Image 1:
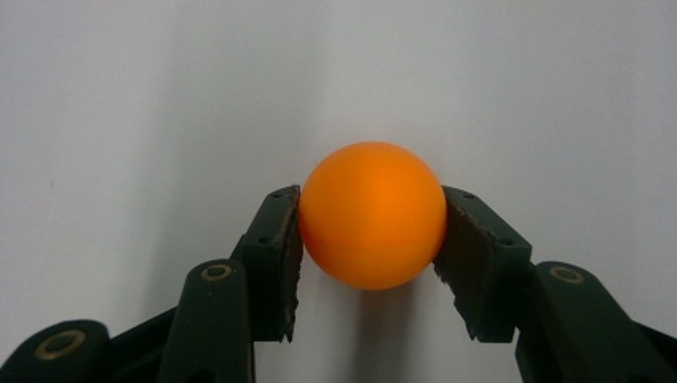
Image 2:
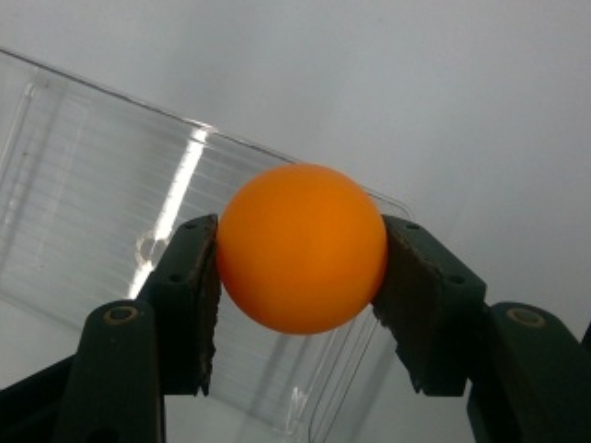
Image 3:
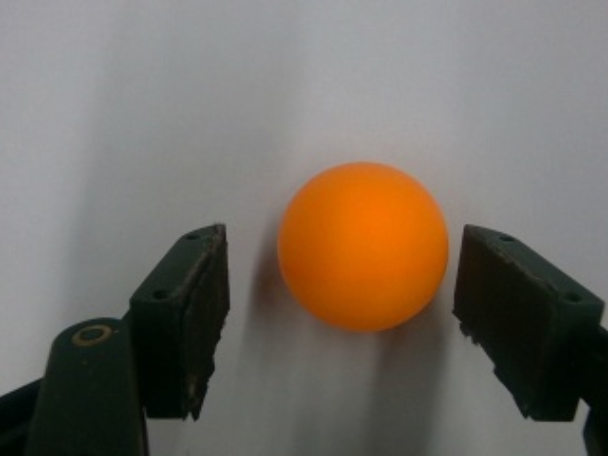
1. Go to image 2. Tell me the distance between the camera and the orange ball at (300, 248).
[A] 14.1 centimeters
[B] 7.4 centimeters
[B] 7.4 centimeters
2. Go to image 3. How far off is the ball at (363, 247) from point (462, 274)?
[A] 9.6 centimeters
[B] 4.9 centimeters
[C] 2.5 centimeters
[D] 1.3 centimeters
[C] 2.5 centimeters
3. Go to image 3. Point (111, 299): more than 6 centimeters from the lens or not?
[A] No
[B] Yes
[B] Yes
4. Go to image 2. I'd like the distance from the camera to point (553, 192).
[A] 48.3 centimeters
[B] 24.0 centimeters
[B] 24.0 centimeters
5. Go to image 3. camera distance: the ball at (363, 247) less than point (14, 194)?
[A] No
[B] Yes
[B] Yes
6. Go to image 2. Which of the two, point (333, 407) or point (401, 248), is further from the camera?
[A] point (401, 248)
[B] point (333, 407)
[B] point (333, 407)
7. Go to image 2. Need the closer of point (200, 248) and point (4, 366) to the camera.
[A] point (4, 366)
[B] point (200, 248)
[B] point (200, 248)
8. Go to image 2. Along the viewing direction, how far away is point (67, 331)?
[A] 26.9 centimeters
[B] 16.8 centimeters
[A] 26.9 centimeters
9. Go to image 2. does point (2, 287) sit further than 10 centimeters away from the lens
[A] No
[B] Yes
[B] Yes
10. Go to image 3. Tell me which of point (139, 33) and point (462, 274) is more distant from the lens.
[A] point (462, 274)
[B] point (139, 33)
[B] point (139, 33)
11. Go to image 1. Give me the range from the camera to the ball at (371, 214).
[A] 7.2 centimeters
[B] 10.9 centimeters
[A] 7.2 centimeters
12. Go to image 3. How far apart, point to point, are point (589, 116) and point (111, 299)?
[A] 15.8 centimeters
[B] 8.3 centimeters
[A] 15.8 centimeters
